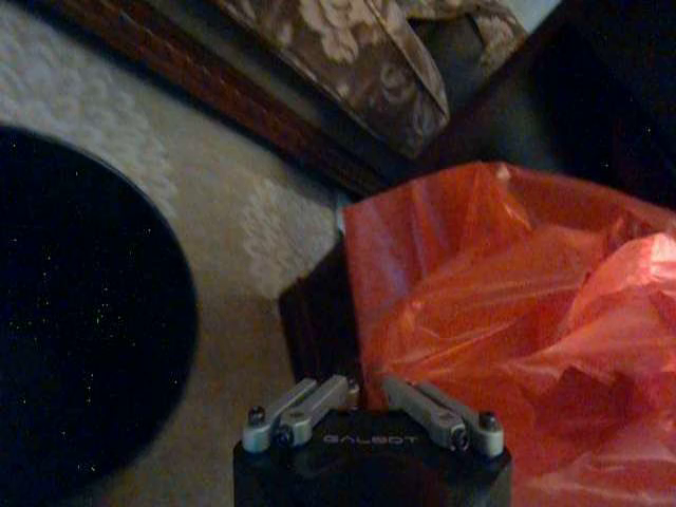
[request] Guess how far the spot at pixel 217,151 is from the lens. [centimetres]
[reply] 85.9
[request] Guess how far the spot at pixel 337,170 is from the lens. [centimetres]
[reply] 111.9
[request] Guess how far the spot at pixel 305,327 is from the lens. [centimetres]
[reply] 73.5
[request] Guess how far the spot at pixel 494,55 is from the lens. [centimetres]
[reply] 109.0
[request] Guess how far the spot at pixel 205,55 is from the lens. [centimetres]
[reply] 73.0
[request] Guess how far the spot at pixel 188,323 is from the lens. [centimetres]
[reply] 31.5
